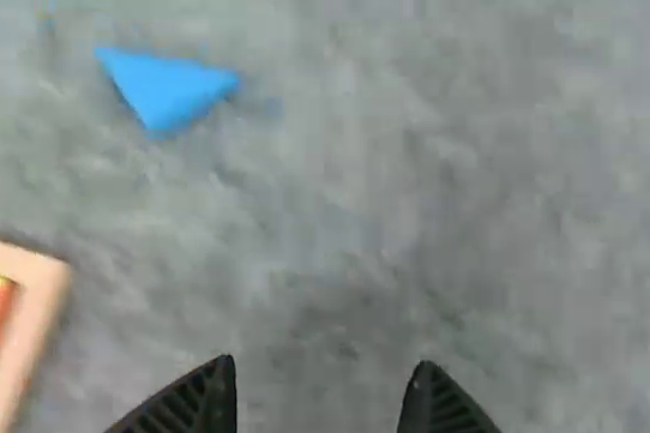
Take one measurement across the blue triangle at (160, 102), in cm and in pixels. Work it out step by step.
Physical size ≈ 2.6 cm
Edge pixels: (155, 136), (168, 58)
Size in the image = sqrt((168 - 155)^2 + (136 - 58)^2) = 79 px
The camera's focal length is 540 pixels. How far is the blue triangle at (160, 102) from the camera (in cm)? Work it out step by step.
Depth = focal length * physical size / size in the image = 540 * 2.6 / 79 = 17.8 cm
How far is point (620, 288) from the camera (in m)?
0.180
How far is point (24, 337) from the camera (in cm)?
15.7
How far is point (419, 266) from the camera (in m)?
0.175
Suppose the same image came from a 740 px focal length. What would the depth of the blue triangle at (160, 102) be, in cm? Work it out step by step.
Depth = focal length * physical size / size in the image = 740 * 2.6 / 79 = 24.4 cm
